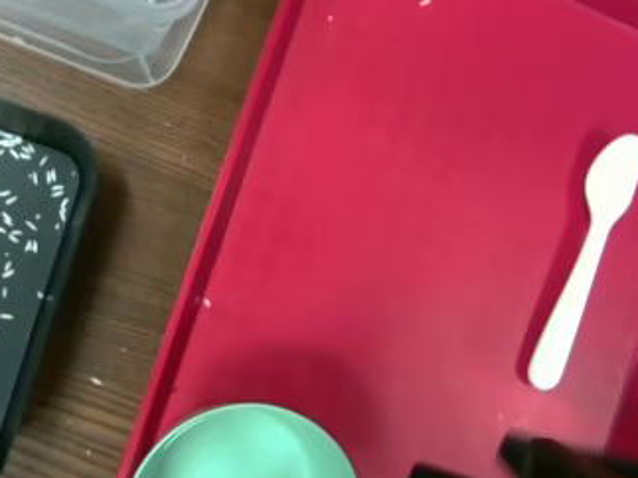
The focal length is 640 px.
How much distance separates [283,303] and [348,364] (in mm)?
52

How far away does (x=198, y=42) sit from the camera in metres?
0.345

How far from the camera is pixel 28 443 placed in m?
0.315

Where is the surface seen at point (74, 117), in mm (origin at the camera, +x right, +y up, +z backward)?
(-129, 64, -323)

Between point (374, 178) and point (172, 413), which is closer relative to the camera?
point (172, 413)

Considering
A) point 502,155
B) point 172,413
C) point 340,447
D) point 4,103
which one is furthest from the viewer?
point 502,155

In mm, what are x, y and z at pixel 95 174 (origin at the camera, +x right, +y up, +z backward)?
(-115, 33, -317)

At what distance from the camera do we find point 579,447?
1.374 ft

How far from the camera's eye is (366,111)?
0.374 metres

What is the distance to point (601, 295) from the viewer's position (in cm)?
42.3

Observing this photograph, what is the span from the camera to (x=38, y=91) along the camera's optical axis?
1.040 ft

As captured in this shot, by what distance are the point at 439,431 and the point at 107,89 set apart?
0.271m

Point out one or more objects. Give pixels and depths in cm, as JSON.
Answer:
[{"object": "white spoon", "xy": [583, 261], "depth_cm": 40.7}, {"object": "red tray", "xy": [261, 315], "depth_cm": 35.5}]

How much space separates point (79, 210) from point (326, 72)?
0.157 m

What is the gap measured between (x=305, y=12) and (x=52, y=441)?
0.271 meters

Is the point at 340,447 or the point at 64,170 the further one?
the point at 340,447

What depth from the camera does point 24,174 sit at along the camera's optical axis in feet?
1.025

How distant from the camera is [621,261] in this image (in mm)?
427
